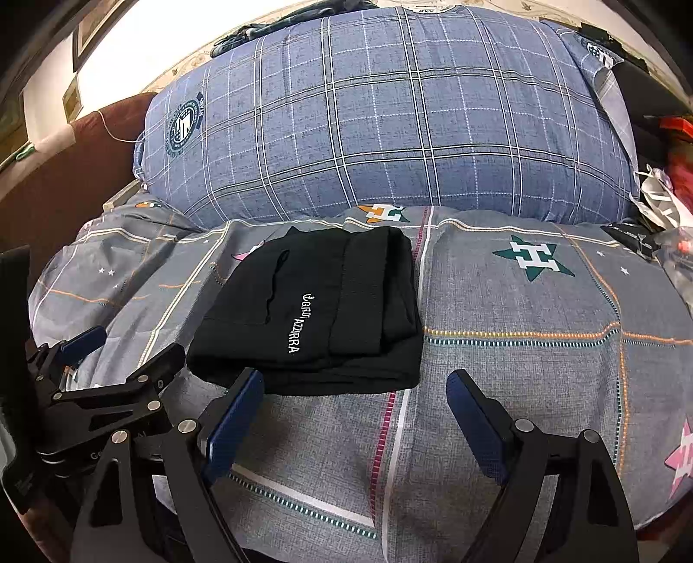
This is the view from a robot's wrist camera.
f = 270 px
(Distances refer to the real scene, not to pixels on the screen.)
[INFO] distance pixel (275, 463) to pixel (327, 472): 4.4 cm
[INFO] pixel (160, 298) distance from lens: 36.4 cm
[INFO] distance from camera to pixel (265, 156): 46.9 cm
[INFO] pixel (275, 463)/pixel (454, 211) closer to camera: pixel (275, 463)
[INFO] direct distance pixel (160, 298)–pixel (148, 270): 17.5 cm
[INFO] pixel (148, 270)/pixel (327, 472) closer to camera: pixel (327, 472)
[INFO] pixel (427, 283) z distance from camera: 27.8 cm
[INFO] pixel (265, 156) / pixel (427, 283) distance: 42.0 cm
